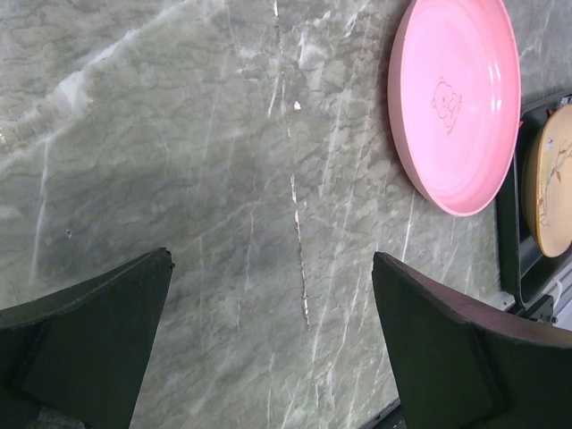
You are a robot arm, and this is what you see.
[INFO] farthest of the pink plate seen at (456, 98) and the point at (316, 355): the pink plate seen at (456, 98)
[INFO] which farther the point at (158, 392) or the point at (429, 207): the point at (429, 207)
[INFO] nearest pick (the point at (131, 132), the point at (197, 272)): the point at (131, 132)
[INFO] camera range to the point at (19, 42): 13.4 cm
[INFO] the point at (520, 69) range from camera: 41.1 cm
